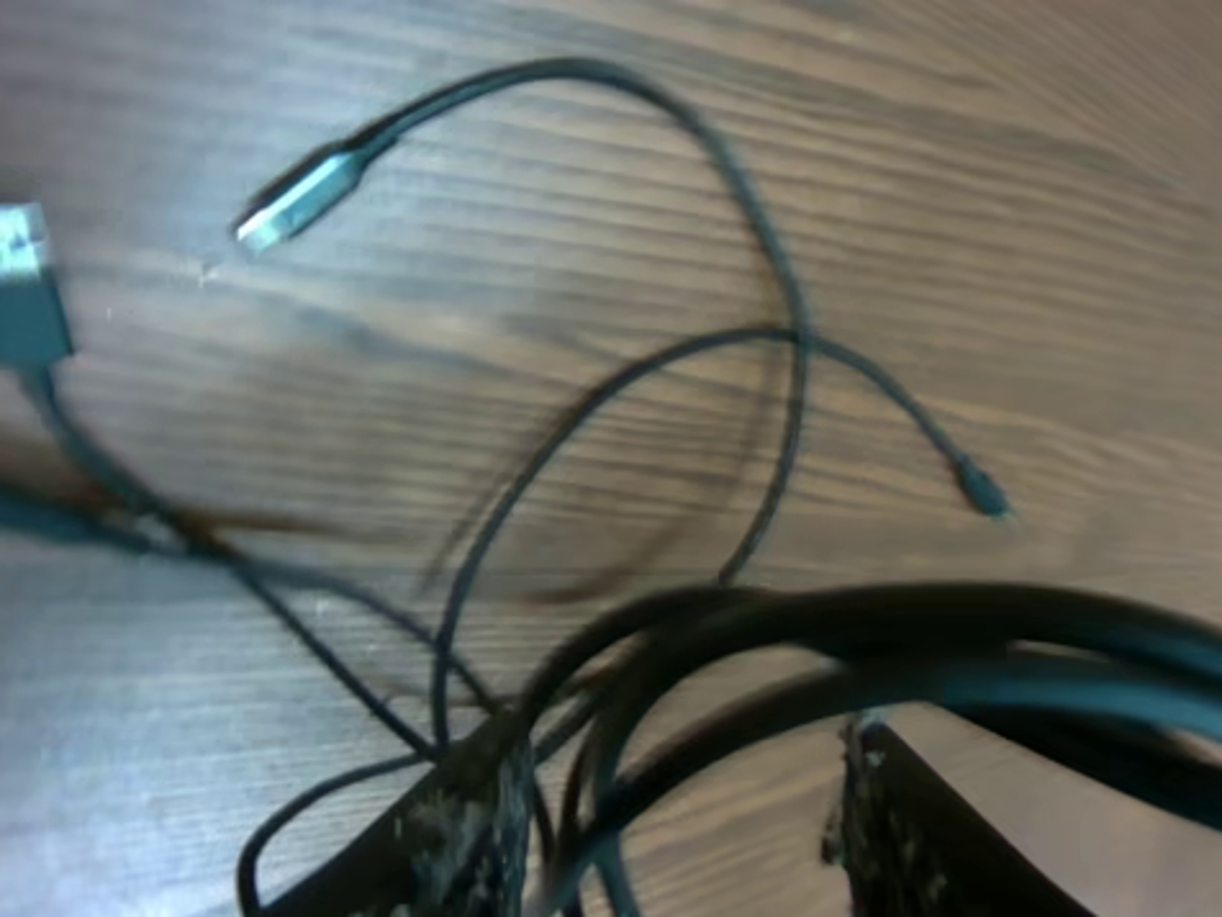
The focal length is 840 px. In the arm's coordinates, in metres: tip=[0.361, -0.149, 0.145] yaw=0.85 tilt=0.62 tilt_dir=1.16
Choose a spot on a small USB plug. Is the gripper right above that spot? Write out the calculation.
Small USB plug: pixel (16, 312)
Where the gripper would land: (366, 455)
Error right in the picture ≈ -0.067 m
Error up in the picture ≈ 0.041 m
Picture right, in the arm's axes = (cos(yaw), sin(yaw)) = (cos(0.85), sin(0.85)) = (0.660, 0.751)
Picture up, in the arm's axes = (-sin(yaw), cos(yaw)) = (-0.751, 0.660)
Move = error right × picture right + error up × picture up = -0.067 × (0.660, 0.751) + 0.041 × (-0.751, 0.660) = (-0.075, -0.023) m
New position = tip + move = (0.361, -0.149) + (-0.075, -0.023) = (0.286, -0.172) m
Distance to move = √((-0.075)² + (-0.023)²) = 0.078 m
Lined up (within 0.02 m)? 0.078 ≥ 0.02, so no
